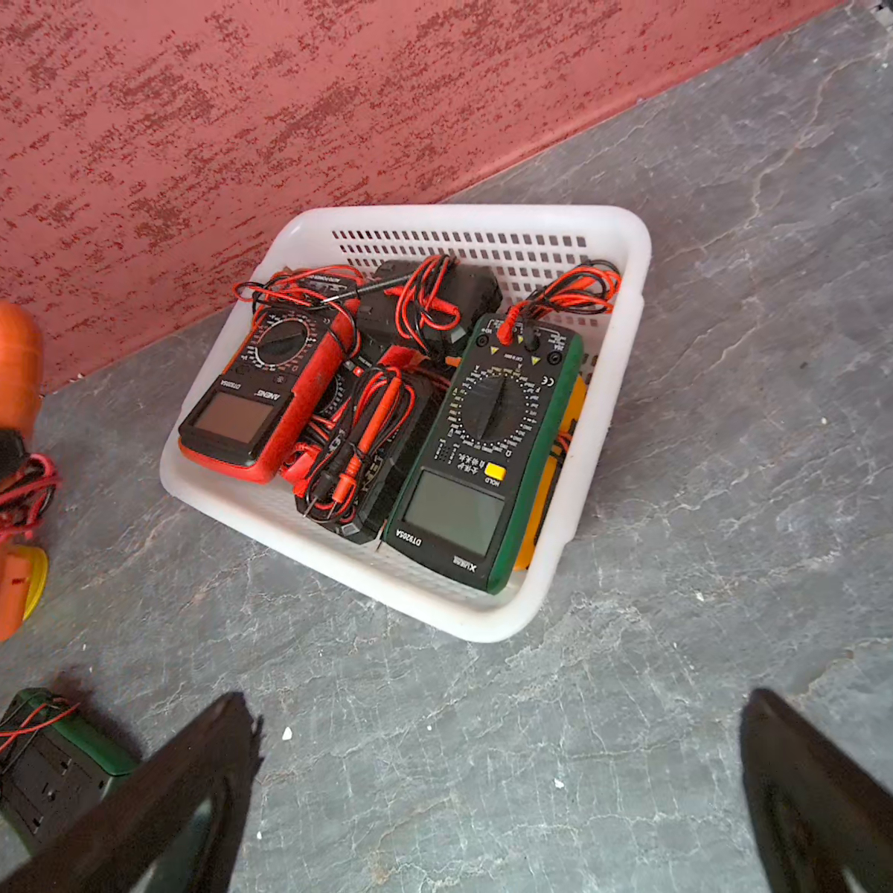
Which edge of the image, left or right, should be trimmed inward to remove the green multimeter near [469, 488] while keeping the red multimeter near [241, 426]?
right
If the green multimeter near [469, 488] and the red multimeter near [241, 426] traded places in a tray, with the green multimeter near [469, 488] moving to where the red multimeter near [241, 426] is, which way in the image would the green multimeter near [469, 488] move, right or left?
left
